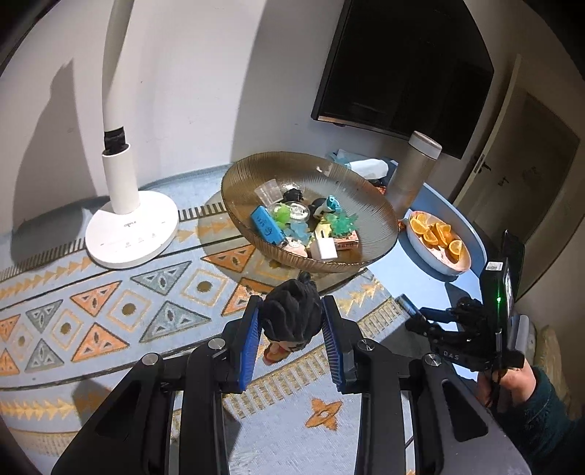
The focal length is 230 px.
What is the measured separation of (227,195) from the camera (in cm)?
29.0

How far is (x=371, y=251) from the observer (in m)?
0.311

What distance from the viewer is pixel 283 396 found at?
18.3 centimetres

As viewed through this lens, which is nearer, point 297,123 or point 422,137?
point 422,137

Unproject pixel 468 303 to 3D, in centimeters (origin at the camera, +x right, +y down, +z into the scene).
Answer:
(26.4, 8.9, 24.5)

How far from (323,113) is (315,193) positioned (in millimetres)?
161

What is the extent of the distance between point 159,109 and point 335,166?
1.093 feet

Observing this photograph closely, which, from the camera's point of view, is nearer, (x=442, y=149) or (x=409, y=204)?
(x=409, y=204)

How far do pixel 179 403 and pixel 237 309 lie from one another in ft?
0.413

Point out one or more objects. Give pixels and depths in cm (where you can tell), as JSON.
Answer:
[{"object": "metal flask", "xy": [413, 171], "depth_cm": 38.2}, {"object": "patterned mat", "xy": [109, 311], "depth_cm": 18.9}, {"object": "brown ribbed glass bowl", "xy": [365, 190]}]

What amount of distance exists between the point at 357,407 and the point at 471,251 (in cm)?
45.7

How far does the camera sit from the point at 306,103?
0.394 metres

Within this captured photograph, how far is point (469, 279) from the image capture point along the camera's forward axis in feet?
1.273

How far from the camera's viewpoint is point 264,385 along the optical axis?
18.8 cm

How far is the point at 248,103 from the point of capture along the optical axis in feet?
1.117

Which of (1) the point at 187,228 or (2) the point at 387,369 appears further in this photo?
(1) the point at 187,228

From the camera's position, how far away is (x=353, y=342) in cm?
8.1

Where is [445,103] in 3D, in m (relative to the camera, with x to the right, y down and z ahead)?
(0.450, -0.407, 0.435)
